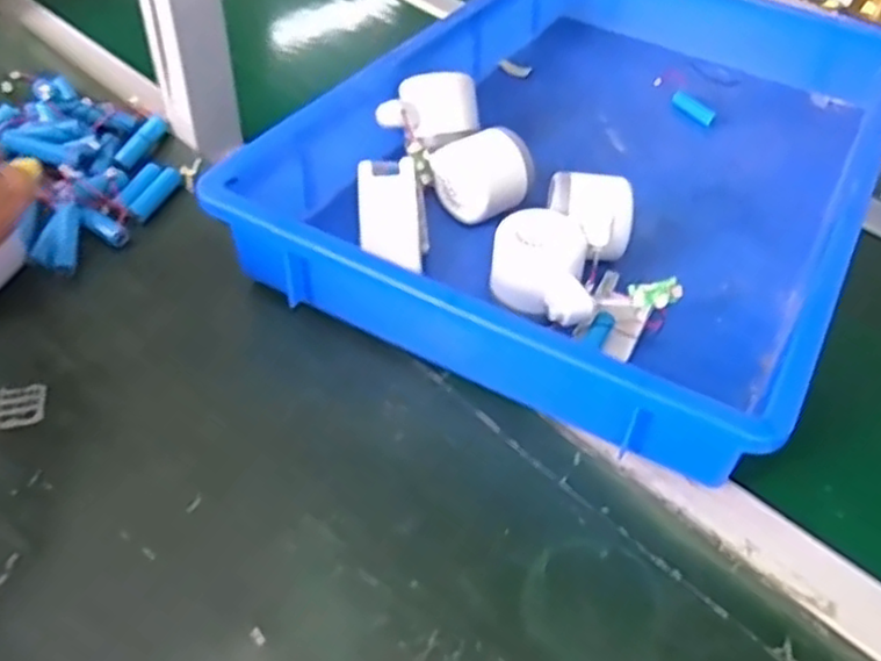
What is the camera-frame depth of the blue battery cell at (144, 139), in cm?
60.5
